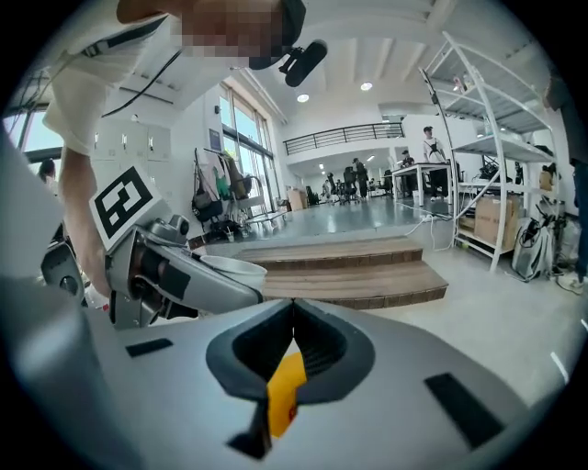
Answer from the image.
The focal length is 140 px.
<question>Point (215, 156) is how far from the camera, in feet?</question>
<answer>About 6.1 ft.</answer>
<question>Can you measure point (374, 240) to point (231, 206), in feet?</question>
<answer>About 7.4 ft.</answer>
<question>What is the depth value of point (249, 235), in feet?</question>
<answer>About 6.4 ft.</answer>
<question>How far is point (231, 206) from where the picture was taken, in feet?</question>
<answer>About 7.7 ft.</answer>
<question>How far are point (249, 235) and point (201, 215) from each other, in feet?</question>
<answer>About 2.5 ft.</answer>
